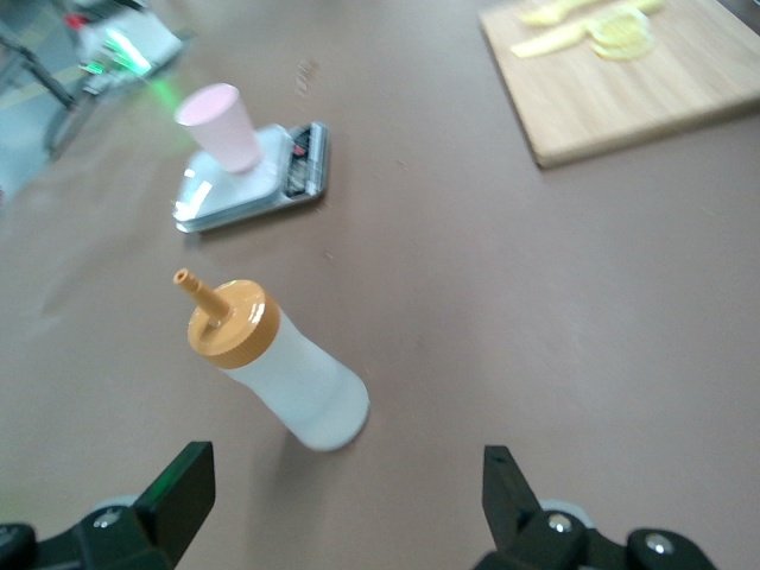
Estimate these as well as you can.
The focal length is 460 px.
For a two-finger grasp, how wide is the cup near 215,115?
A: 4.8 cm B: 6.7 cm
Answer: B
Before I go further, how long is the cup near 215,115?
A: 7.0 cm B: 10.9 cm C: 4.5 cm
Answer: B
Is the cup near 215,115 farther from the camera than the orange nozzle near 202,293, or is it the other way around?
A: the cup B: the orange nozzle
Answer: A
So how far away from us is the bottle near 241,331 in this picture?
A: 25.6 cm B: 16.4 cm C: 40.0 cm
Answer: A
